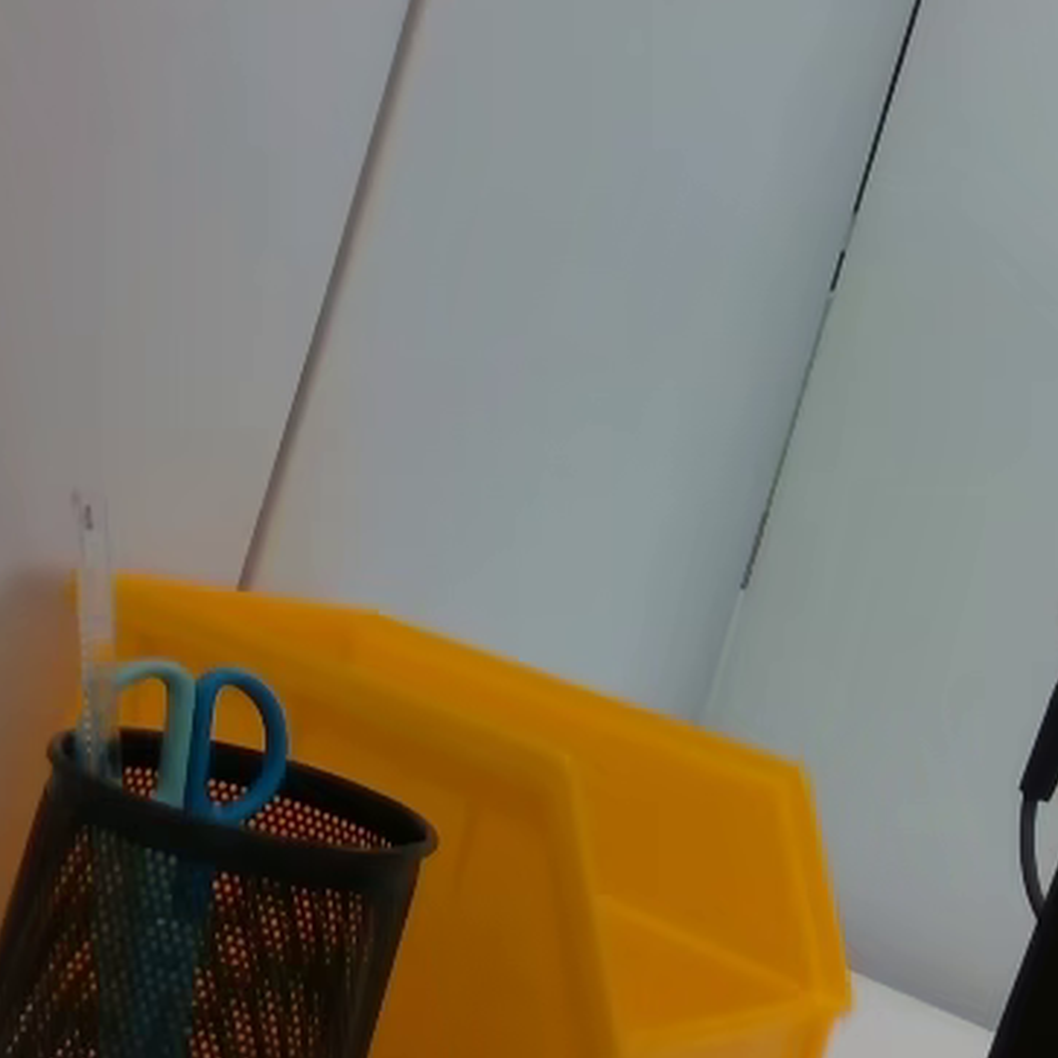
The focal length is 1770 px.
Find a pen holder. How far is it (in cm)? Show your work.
Position in the image: (187, 977)
Edges: (4, 926), (371, 1030)
Apparent size = sqrt((371 - 4)**2 + (1030 - 926)**2) = 381 px
Actual size ~ 7.6 cm
Distance from the camera = focal length * actual size / apparent size = 1770 * 7.6 / 381 = 35.3 cm
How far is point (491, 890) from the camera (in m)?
0.440
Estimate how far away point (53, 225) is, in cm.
50.0
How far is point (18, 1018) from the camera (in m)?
0.348
